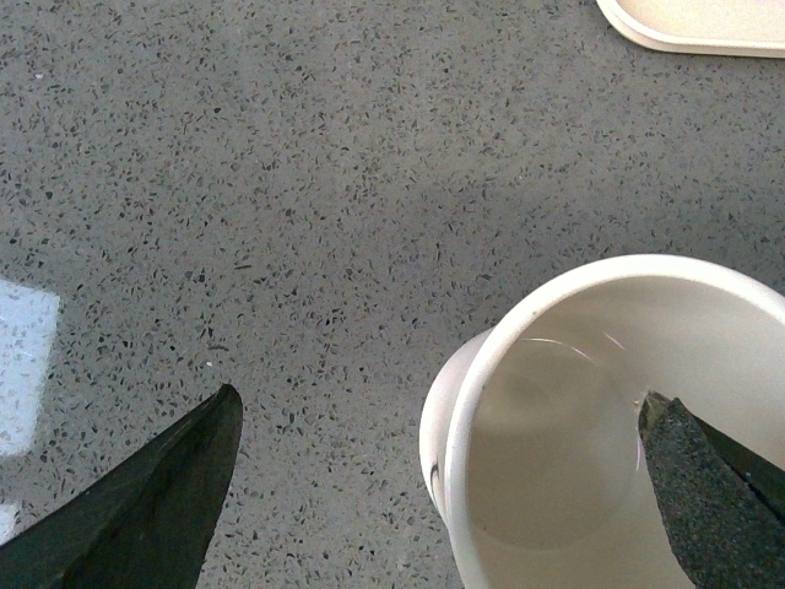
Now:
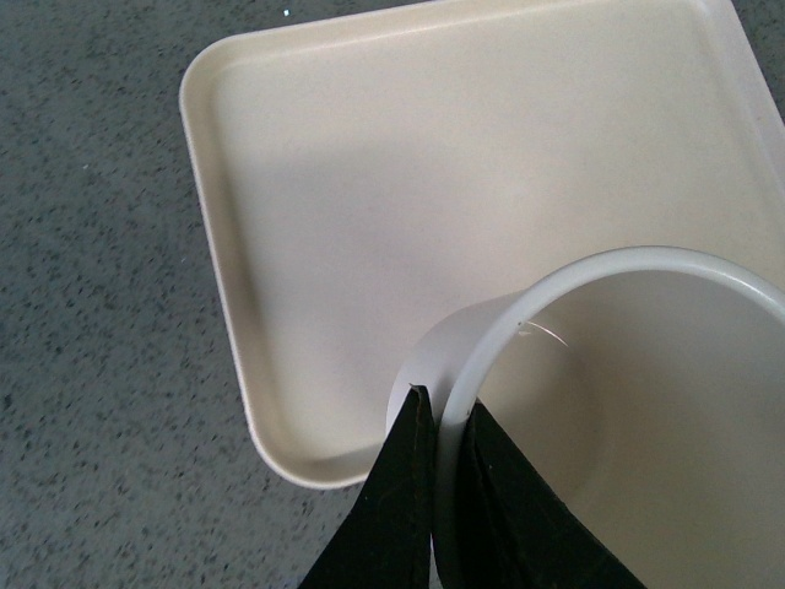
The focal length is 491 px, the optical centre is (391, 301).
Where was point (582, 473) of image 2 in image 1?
out of view
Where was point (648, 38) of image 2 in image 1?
out of view
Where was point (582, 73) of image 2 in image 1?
out of view
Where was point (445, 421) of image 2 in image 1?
on the gripper
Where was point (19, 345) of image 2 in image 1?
out of view
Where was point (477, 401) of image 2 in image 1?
on the gripper
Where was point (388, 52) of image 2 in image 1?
out of view
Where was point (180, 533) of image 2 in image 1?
[504, 47]
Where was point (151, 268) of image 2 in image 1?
out of view
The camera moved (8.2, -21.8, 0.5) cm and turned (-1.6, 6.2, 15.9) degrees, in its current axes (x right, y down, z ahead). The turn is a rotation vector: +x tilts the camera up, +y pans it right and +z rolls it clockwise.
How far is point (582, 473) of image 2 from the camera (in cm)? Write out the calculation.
Match in image 1: out of view, so can't triangulate
Depth by eye ≈ 16.8 cm
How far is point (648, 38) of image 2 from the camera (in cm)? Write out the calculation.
Match in image 1: out of view, so can't triangulate
Depth by eye ≈ 27.7 cm
